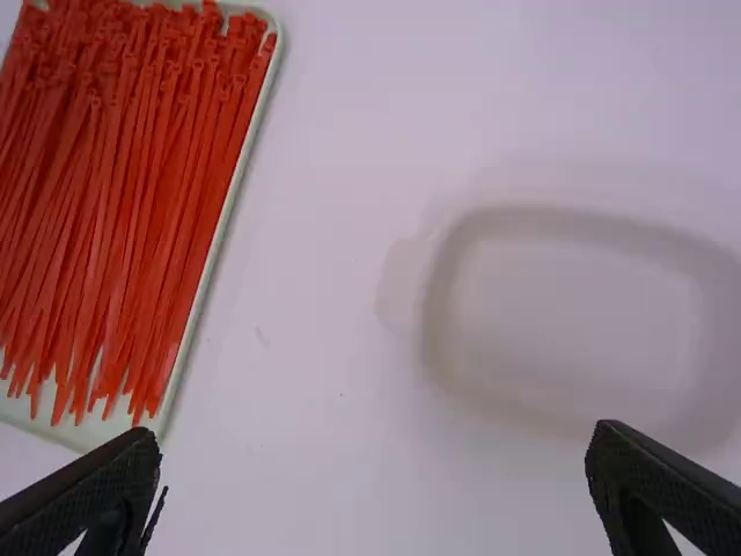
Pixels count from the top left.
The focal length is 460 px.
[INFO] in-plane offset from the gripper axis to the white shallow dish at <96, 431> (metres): 0.213 left, 0.180 down
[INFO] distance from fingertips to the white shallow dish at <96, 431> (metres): 0.337
